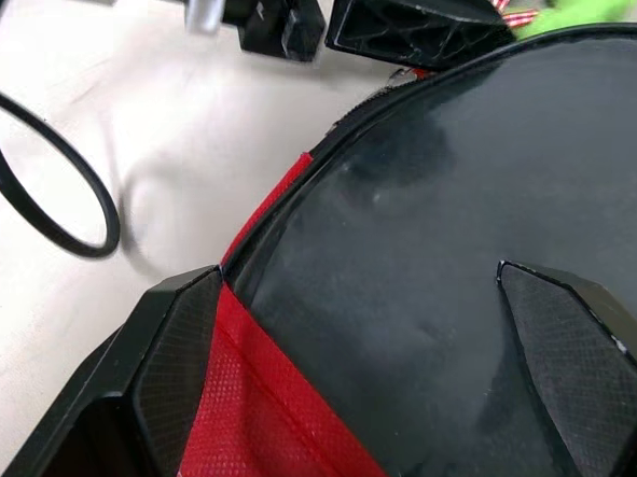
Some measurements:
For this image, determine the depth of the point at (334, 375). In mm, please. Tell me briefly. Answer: From the viewpoint of this photo, the point at (334, 375) is 100 millimetres away.
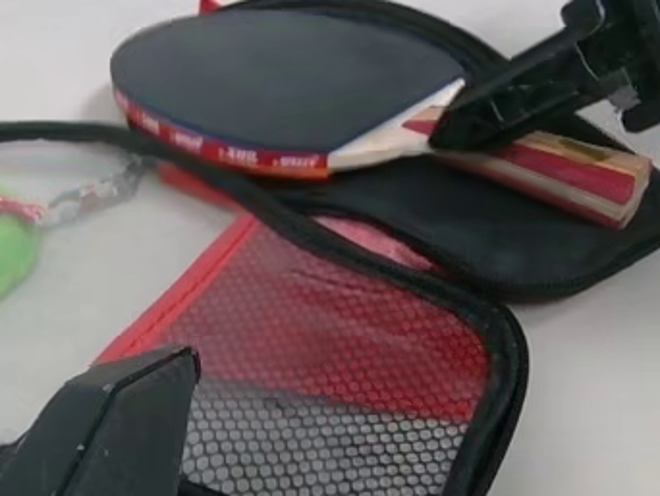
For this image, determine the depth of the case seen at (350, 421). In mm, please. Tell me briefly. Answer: From the viewpoint of this photo, the case seen at (350, 421) is 204 millimetres away.
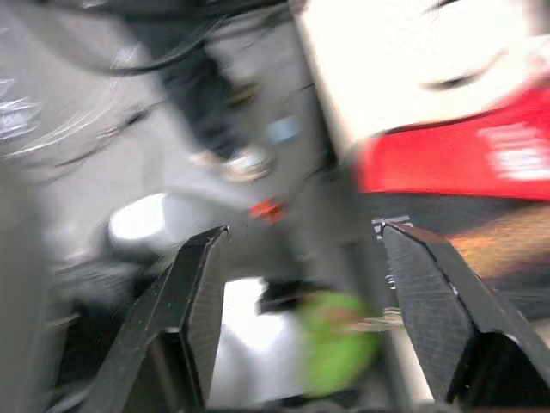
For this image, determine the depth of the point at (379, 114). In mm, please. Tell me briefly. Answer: From the viewpoint of this photo, the point at (379, 114) is 209 millimetres away.
